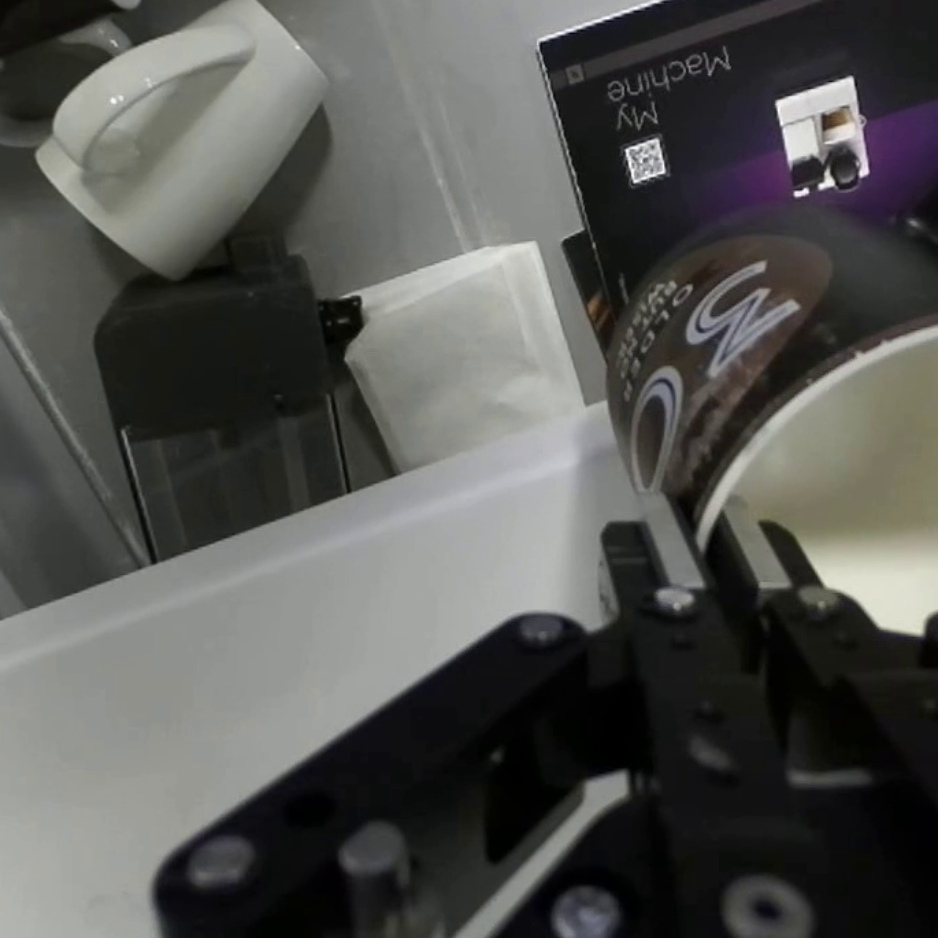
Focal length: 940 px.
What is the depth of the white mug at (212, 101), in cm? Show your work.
True size ≈ 10.3 cm
Opposite edges: (92, 221), (285, 29)
Size in the image = √((285 - 92)² + (221 - 29)²) = 272 px
Distance from the camera = focal length × true size / size in the image = 940 × 10.3 / 272 = 35.6 cm
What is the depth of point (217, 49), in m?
0.337
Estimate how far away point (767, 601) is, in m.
0.130
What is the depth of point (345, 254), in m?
0.434
